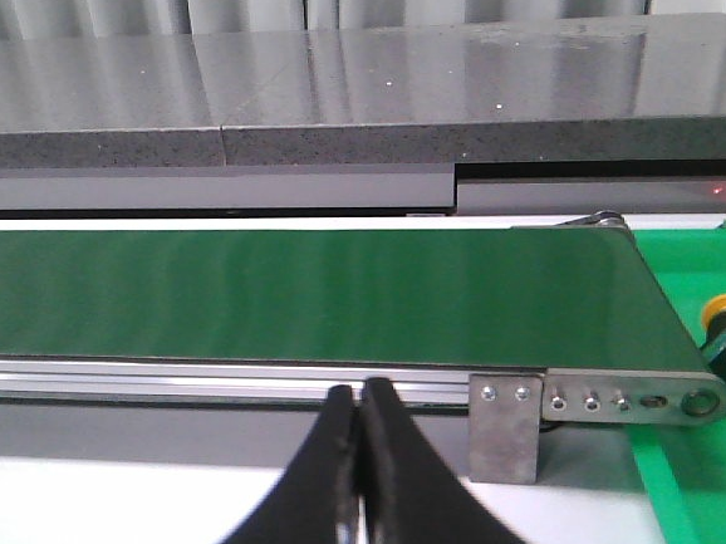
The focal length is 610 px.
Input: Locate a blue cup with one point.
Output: No blue cup in view.
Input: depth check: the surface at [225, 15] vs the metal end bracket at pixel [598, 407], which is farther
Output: surface at [225, 15]
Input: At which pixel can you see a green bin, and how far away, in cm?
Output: [697, 476], 30cm
